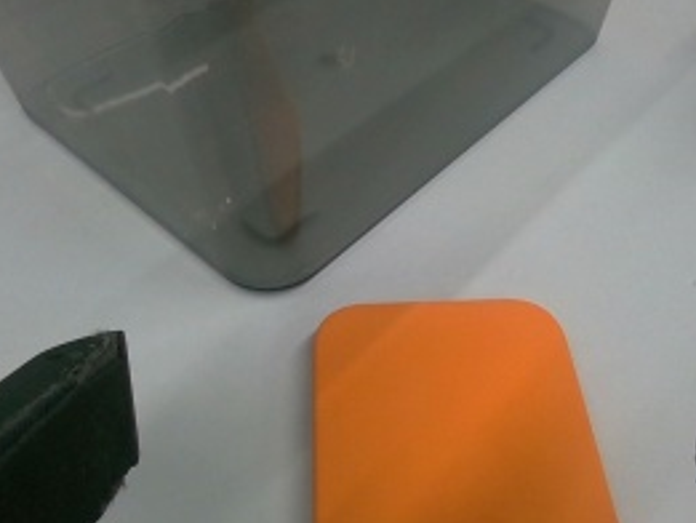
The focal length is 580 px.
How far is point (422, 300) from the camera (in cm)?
19.3
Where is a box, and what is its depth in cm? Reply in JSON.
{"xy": [268, 105], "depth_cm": 13.6}
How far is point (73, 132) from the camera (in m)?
0.21
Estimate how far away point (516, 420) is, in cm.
15.7
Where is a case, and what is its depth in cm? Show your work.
Pixel: (468, 462)
Edge pixels: (316, 466), (601, 466)
Span in the image = 601 − 316 = 285 px
True span ≈ 7.4 cm
Depth = focal length × true span ÷ span in the image = 580 × 7.4 ÷ 285 = 15.1 cm
